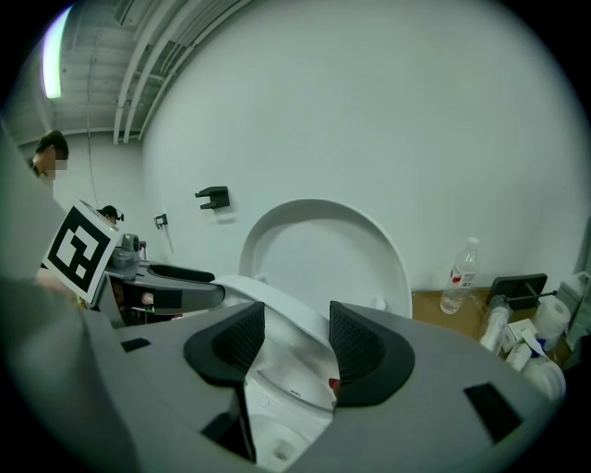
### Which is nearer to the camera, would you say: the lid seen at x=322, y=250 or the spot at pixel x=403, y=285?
the spot at pixel x=403, y=285

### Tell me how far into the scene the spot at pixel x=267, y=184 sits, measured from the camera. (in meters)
0.517 meters

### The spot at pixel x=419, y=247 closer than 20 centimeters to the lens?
no

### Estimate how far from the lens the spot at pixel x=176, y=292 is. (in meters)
0.100 meters

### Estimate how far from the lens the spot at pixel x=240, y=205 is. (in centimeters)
60.6 centimeters

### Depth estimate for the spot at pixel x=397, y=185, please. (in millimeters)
331 millimeters

